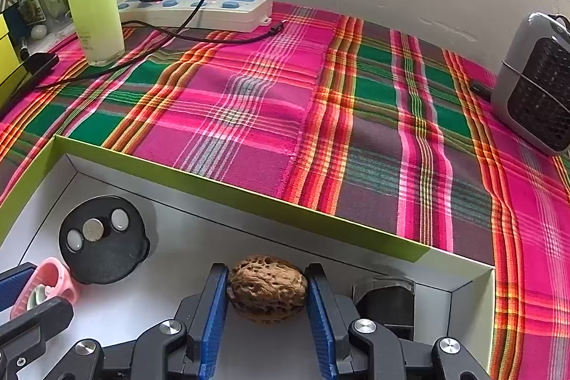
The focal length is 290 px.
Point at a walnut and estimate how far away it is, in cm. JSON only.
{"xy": [267, 294], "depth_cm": 10.1}
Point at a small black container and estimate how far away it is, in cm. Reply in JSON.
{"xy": [387, 300], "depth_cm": 10.1}
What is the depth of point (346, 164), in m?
0.169
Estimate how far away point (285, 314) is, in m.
0.106
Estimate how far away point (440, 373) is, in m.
0.057
